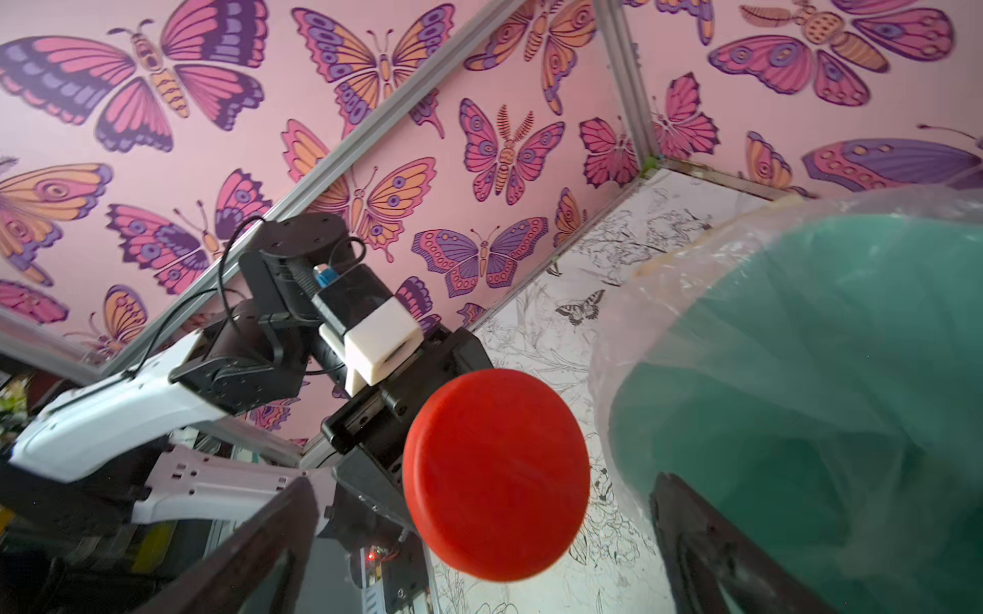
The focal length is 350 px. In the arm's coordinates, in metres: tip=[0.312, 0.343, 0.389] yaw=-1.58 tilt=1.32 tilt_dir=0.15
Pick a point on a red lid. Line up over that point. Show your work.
Red lid: at (496, 463)
Where the gripper would land: (526, 523)
Gap right in the image ≈ -0.002 m
Gap up in the image ≈ 0.012 m
Image right, in the arm's axes = (cos(yaw), sin(yaw)) = (cos(-1.58), sin(-1.58)) = (-0.009, -1.000)
Image up, in the arm's axes = (-sin(yaw), cos(yaw)) = (1.000, -0.009)
Move = gap right * image right + gap up * image up = -0.002 * (-0.009, -1.000) + 0.012 * (1.000, -0.009) = (0.012, 0.002) m
New position = tip + move = (0.312, 0.343) + (0.012, 0.002) = (0.324, 0.345) m
Distance to move = sqrt(0.012^2 + 0.002^2) = 0.012 m
Lined up before the move (within 0.02 m)? 0.012 < 0.02, so yes
